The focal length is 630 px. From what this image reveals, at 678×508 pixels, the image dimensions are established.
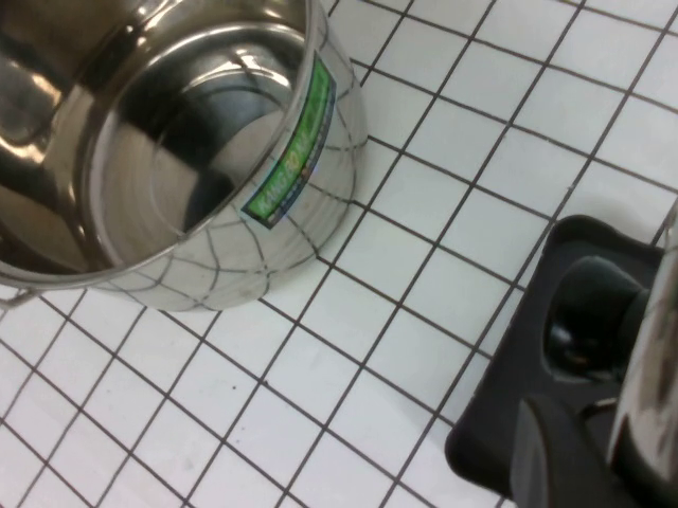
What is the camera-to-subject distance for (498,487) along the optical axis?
0.323m

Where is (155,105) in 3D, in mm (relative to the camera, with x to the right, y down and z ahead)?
(-127, -119, 457)

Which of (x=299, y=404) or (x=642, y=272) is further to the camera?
(x=299, y=404)

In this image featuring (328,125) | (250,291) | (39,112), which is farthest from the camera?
(39,112)

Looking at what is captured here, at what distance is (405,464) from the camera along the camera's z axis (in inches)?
13.55

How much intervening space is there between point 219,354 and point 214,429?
0.045 m

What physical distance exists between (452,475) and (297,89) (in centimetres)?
21.0

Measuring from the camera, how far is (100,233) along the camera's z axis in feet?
1.409

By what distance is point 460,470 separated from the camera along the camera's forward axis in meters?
0.330

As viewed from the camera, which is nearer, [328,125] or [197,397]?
[328,125]

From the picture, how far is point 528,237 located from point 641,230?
0.057 metres

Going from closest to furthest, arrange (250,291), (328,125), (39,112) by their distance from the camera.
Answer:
(328,125) → (250,291) → (39,112)

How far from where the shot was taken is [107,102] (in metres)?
0.453

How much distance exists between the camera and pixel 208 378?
15.63 inches

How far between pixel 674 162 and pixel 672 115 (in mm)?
28

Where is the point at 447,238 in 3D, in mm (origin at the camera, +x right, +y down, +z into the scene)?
(67, -19, 372)

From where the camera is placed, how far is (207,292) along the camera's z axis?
0.344 m

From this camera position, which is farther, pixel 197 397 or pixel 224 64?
pixel 224 64

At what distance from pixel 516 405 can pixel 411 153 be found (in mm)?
162

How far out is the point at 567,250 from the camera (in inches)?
13.52

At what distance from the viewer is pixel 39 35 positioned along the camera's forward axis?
417 mm

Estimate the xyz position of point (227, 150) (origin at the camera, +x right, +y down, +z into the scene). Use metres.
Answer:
(-0.073, -0.082, 0.436)

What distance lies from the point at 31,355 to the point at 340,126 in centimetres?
27.6
